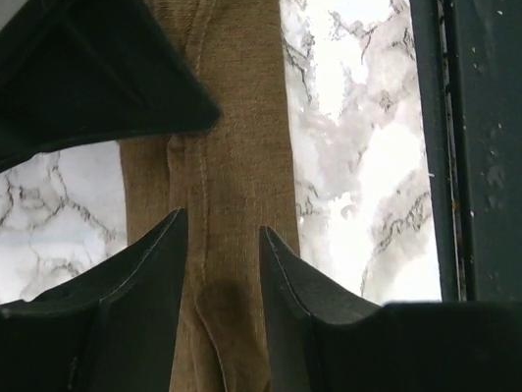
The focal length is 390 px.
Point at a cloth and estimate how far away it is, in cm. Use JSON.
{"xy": [215, 5], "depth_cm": 18.1}
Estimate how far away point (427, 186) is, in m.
0.210
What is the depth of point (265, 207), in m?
0.196
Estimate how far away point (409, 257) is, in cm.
21.1
